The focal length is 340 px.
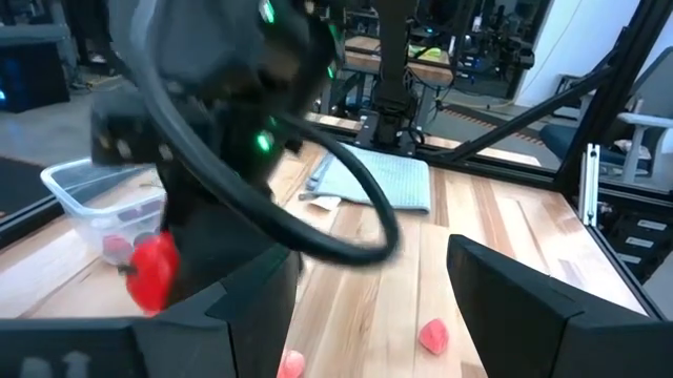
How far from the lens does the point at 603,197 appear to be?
0.663 metres

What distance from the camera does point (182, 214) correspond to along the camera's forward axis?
184 millimetres

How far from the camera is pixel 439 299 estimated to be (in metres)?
0.386

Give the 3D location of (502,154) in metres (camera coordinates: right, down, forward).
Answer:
(0.374, -0.088, 0.784)

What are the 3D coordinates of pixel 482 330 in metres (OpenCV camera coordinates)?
(0.036, 0.035, 0.086)

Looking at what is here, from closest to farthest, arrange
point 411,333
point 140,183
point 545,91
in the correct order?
point 411,333 → point 140,183 → point 545,91

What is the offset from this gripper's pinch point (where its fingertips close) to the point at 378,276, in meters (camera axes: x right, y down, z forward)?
(0.035, 0.081, 0.296)

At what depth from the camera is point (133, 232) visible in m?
0.348

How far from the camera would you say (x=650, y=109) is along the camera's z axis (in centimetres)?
187.6

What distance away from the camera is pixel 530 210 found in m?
0.598

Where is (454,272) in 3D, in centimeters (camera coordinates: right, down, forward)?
(3.4, 2.4, 10.0)

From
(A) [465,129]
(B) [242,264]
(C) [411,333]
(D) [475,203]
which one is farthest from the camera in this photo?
(A) [465,129]

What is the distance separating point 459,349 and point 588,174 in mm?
466

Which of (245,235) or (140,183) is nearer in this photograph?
(245,235)

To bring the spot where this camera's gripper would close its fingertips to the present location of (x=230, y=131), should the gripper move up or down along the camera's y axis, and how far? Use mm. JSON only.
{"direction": "up", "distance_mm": 51}

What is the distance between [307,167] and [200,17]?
499 millimetres

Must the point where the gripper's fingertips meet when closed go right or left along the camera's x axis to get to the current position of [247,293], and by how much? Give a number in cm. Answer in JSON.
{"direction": "left", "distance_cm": 2.9}

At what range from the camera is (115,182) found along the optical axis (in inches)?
16.62

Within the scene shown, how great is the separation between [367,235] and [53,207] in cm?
39.8

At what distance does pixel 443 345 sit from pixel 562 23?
210.66 inches

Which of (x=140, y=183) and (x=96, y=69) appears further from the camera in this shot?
(x=96, y=69)

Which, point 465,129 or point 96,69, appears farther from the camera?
point 96,69

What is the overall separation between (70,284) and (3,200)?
2090mm

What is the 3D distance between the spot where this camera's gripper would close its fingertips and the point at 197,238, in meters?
0.106

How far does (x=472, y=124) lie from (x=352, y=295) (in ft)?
11.724

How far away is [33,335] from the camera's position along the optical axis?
0.118ft

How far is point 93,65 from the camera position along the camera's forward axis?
3863mm
